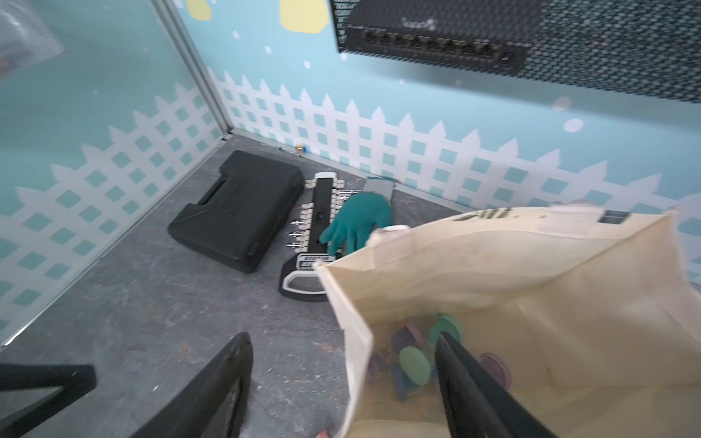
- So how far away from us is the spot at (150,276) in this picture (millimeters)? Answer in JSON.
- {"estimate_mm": 493}
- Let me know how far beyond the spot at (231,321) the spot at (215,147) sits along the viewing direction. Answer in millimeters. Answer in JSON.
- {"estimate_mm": 316}
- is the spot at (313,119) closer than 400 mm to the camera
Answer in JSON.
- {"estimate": false}
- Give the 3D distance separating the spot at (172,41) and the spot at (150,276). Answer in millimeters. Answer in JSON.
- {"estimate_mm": 519}
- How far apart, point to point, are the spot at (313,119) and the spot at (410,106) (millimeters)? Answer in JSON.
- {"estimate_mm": 246}
